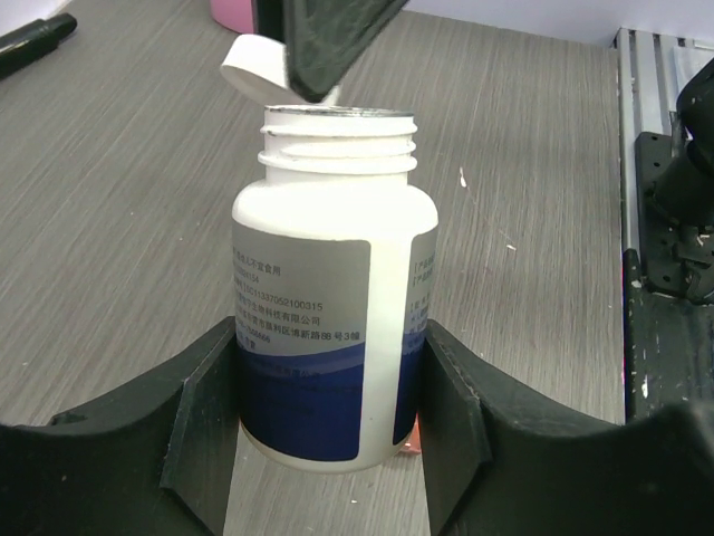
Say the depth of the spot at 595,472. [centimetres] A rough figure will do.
Approximately 5 cm.
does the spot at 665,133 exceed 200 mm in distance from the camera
yes
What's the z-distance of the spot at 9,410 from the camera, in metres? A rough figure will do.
It's roughly 0.33 m from the lens.
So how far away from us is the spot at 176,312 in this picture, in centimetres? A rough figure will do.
About 38 cm from the camera.
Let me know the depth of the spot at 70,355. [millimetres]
Depth: 357 mm.
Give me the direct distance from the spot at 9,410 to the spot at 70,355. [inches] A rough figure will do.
2 in
